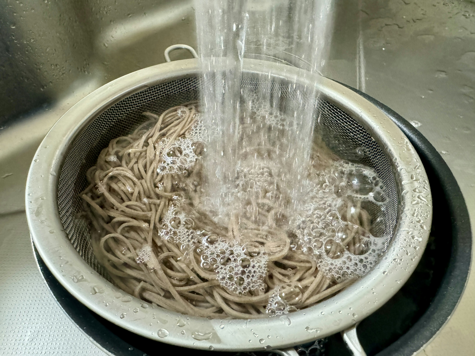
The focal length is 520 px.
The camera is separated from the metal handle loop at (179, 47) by 16 inches.
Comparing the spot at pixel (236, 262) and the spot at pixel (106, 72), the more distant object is the spot at pixel (106, 72).
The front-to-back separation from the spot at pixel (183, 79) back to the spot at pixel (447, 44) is 4 inches.
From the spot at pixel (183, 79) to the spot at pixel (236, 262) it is 6 inches.
